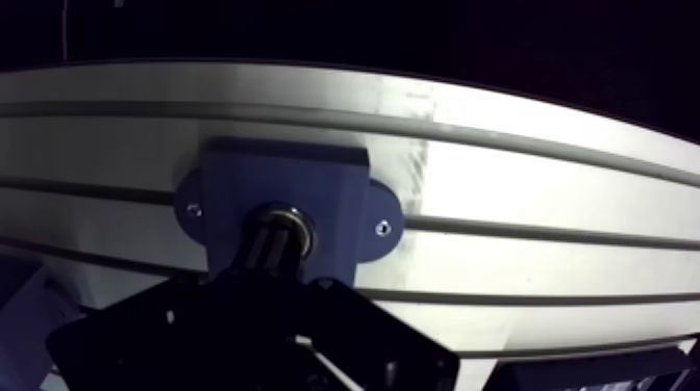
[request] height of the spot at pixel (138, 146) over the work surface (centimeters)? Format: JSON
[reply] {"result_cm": 0.0}
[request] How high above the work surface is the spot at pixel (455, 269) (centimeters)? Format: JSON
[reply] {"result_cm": 0.0}
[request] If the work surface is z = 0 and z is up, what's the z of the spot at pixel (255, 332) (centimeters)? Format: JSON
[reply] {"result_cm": 11.1}
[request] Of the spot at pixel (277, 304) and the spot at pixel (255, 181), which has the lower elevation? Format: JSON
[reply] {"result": "spot at pixel (255, 181)"}
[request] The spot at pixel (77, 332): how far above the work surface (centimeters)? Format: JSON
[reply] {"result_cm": 11.6}
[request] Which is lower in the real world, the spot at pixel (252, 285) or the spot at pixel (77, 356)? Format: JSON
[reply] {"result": "spot at pixel (252, 285)"}
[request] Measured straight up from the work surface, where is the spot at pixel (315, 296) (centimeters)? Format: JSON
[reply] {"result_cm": 8.6}
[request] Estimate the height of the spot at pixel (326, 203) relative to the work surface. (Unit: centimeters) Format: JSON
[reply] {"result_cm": 2.4}
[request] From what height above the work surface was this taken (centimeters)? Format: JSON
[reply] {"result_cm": 18.4}
